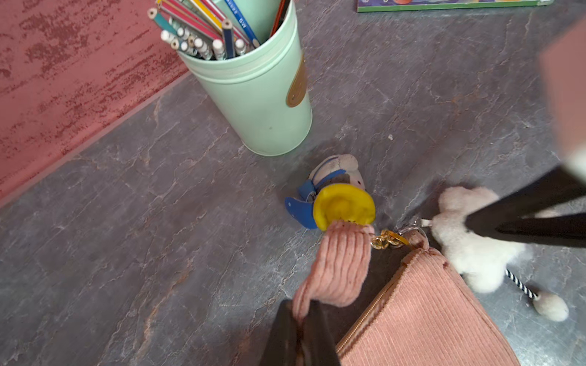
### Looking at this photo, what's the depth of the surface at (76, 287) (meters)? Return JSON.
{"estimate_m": 0.319}

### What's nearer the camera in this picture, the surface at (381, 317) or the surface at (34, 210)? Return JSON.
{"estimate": "surface at (381, 317)"}

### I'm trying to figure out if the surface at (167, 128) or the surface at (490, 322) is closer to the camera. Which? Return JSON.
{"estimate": "surface at (490, 322)"}

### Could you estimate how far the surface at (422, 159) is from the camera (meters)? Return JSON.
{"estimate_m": 0.292}

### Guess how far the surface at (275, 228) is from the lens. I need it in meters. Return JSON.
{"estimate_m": 0.297}

